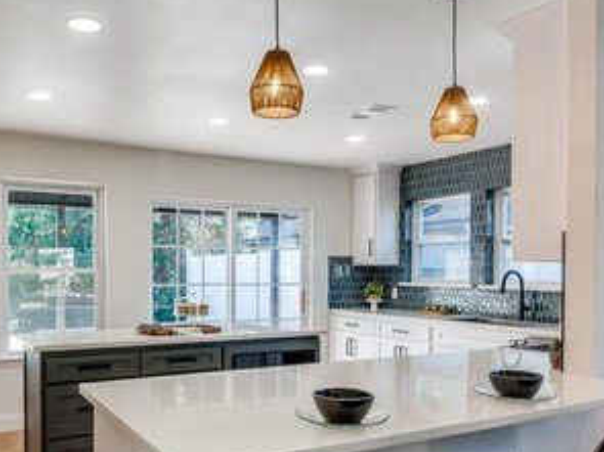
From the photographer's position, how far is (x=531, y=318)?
5.31 metres

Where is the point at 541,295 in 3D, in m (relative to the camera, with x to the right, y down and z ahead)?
(2.01, 0.62, 5.27)

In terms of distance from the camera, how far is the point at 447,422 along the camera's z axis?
1605 millimetres

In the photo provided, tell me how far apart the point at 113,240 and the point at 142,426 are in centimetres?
393

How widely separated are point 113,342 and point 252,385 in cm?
149

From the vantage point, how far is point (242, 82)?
142 inches

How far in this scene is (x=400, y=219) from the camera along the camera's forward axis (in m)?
6.52

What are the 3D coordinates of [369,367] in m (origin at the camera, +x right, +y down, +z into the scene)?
(0.27, 0.58, 2.43)

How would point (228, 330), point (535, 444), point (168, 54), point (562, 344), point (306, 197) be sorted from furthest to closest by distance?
point (306, 197) > point (228, 330) > point (168, 54) > point (562, 344) > point (535, 444)

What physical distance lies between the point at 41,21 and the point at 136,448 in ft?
6.59

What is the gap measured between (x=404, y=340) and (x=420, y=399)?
374 cm

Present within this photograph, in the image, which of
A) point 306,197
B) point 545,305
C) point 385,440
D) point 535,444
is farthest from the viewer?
point 306,197

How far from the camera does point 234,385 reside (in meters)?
2.01

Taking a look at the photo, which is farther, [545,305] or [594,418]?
[545,305]

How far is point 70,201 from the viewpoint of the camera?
200 inches

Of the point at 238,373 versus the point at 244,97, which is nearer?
the point at 238,373

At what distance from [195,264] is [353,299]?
1.88 meters

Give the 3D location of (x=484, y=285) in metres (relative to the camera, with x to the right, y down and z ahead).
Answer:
(1.64, 0.57, 5.65)

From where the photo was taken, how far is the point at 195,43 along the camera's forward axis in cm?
299

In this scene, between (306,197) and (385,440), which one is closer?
(385,440)

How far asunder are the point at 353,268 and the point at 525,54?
4.09m

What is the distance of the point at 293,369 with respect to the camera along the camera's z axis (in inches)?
92.4

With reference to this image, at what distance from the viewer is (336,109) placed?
13.9 ft
